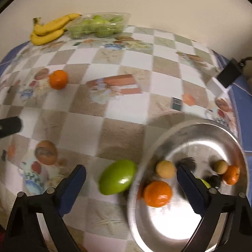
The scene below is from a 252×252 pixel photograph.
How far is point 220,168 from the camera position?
14.1 centimetres

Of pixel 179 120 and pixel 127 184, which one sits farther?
pixel 179 120

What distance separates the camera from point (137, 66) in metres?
0.228

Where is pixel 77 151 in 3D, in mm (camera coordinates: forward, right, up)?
(165, -73, -37)

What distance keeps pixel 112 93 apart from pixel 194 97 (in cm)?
16.2

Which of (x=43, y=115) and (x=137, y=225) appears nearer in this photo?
(x=137, y=225)

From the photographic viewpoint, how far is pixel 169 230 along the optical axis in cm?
12.1

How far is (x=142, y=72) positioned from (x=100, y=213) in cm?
25.8

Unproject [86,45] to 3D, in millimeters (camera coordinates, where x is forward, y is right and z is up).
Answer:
(258, -108, 221)

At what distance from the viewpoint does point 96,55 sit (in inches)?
9.45

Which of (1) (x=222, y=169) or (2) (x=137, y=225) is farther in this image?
(1) (x=222, y=169)

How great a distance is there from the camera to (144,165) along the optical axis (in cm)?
13.0

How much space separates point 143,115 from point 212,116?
0.477 feet

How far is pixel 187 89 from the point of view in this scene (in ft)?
0.700

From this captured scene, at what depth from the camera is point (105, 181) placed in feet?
0.408

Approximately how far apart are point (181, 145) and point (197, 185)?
0.335 feet

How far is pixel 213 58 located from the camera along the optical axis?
0.888 feet
